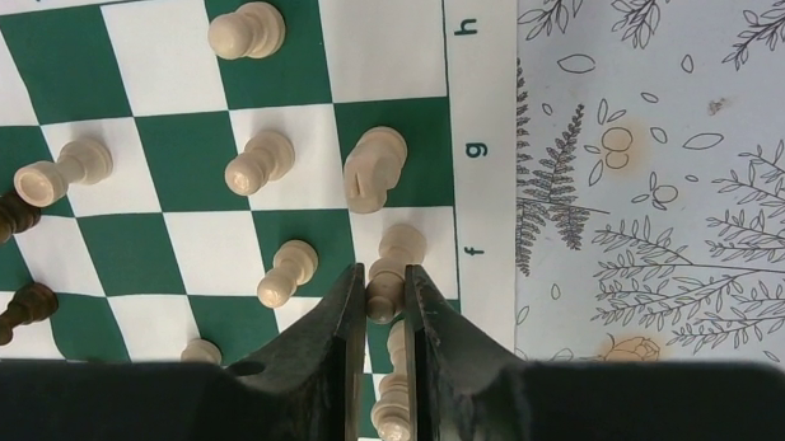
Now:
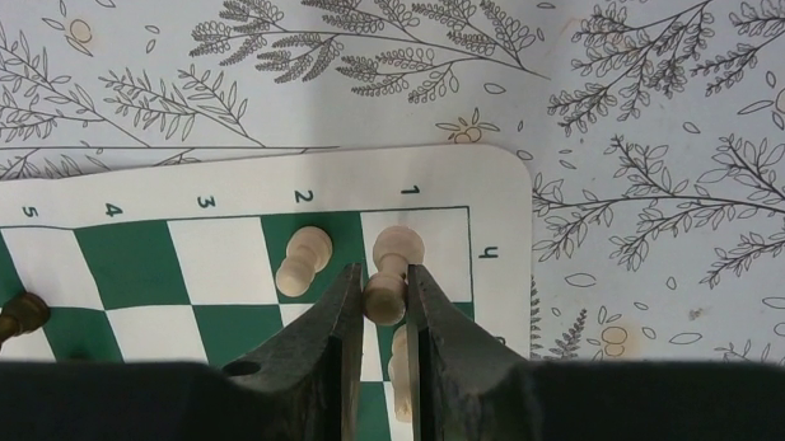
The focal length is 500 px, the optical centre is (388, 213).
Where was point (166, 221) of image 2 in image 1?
[99, 6]
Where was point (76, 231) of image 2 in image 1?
[0, 21]
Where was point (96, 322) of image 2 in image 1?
[33, 142]
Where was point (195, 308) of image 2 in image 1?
[137, 120]
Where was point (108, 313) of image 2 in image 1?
[44, 128]
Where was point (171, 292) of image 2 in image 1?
[110, 101]
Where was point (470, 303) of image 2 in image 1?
[445, 98]
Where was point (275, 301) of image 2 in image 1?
[224, 107]
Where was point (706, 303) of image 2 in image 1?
[730, 90]
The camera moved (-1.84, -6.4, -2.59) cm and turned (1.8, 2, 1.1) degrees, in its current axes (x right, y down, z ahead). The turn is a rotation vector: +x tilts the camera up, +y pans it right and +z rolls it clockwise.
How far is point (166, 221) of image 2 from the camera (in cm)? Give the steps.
In image 1: (99, 6)
Lens distortion: small
With the camera's turn undone = (99, 6) rotated by (-1.8, -2, -1.1) degrees = (75, 26)
Parallax in y = 26 - 221 = -195 px
Pixels from centre = 26 - 213 = -187 px
Depth = (focal length × move down - pixels from centre × move ahead) / parallax = (500 × (-6.4) - (-187) × (-2.59)) / (-195) = (-3200 - 484.33) / (-195) = -3684.33 / (-195) = 18.9 cm
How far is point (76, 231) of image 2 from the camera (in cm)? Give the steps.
In image 1: (0, 21)
Lens distortion: small
With the camera's turn undone = (0, 21) rotated by (-1.8, -2, -1.1) degrees = (-28, 41)
Parallax in y = 41 - 231 = -190 px
Pixels from centre = 41 - 213 = -172 px
Depth = (focal length × move down - pixels from centre × move ahead) / parallax = (500 × (-6.4) - (-172) × (-2.59)) / (-190) = (-3200 - 445.48) / (-190) = -3645.48 / (-190) = 19.2 cm
